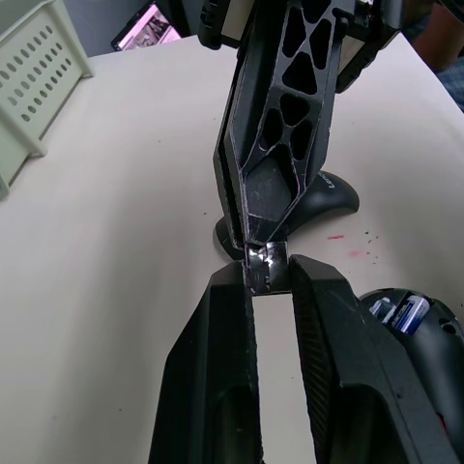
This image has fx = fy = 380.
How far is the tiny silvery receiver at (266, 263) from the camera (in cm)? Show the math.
Physical size ≈ 1.3 cm
Edges: (265, 244), (268, 294)
Apparent size = √((268 - 265)² + (294 - 244)²) = 50 px
Depth = focal length · physical size / apparent size = 380 · 1.3 / 50 = 9.9 cm
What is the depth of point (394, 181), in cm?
29.8
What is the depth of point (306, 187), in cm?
10.3
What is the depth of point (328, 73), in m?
0.104
